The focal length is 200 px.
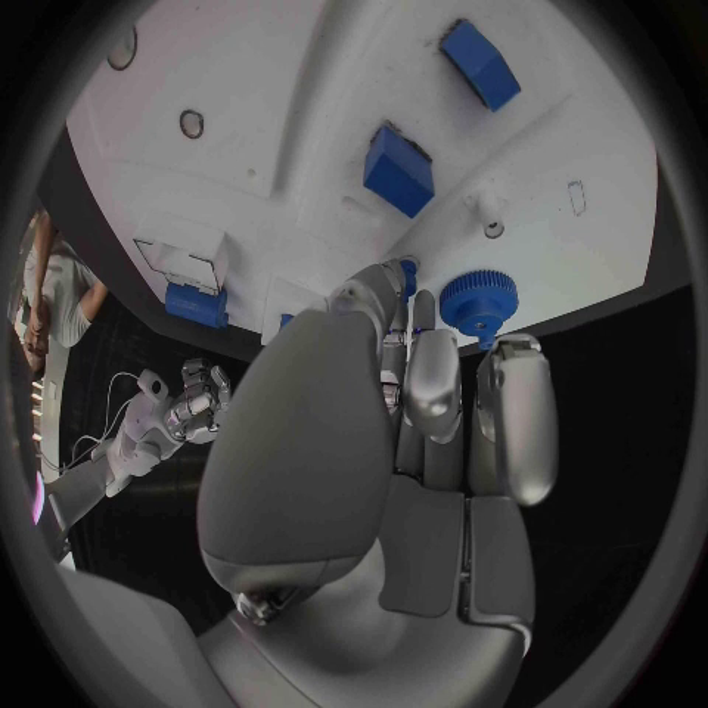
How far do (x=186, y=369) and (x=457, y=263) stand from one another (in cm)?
36.9

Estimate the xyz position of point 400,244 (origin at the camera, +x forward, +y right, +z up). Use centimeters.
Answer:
(10.8, 2.6, 5.2)

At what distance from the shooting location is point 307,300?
0.522 ft

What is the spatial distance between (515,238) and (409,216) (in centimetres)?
7.4

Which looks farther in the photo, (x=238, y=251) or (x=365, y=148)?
(x=238, y=251)

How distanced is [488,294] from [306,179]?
0.401 ft

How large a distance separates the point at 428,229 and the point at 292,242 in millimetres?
81

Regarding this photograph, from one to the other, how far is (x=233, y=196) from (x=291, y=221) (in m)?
0.035

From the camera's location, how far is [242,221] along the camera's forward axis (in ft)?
0.323

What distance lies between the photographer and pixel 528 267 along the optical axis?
0.310ft

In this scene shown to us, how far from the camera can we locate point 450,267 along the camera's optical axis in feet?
0.386

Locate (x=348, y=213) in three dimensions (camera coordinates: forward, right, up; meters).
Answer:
(0.083, -0.004, 0.053)

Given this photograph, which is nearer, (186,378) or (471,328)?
(471,328)

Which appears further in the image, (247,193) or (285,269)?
(285,269)

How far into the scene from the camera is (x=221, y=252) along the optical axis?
108 mm

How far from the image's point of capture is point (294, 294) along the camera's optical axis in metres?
0.153

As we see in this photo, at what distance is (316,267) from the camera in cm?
13.2

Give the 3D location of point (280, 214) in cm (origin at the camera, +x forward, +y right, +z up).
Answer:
(9.4, -4.2, 6.2)

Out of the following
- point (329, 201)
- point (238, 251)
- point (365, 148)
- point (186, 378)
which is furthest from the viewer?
point (186, 378)

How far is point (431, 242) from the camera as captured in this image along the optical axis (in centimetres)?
10.4

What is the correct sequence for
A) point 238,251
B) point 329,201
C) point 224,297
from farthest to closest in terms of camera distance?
point 224,297, point 238,251, point 329,201

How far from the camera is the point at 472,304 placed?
0.121 metres

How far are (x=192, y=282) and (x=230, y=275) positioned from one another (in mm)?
39
